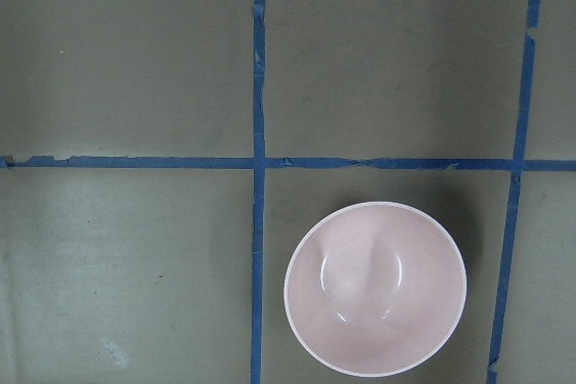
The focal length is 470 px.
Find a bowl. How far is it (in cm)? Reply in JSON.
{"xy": [377, 276], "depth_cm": 45.2}
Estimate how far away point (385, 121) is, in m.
0.427
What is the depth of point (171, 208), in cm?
44.5
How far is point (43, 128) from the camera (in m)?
0.432
